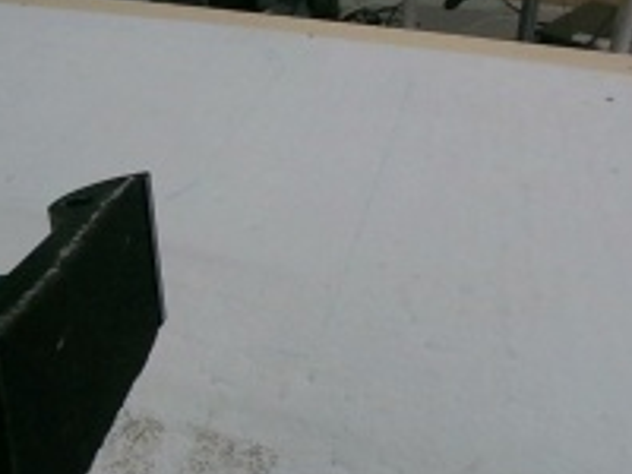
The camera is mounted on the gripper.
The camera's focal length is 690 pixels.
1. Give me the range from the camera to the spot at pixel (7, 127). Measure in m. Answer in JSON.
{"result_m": 0.322}
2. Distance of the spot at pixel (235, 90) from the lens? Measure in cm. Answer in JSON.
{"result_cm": 35.4}
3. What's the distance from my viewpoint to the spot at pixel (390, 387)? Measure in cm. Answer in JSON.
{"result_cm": 20.0}
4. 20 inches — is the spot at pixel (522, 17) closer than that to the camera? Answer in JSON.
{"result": false}
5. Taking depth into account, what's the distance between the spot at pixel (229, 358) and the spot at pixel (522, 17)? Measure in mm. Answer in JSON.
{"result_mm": 1043}
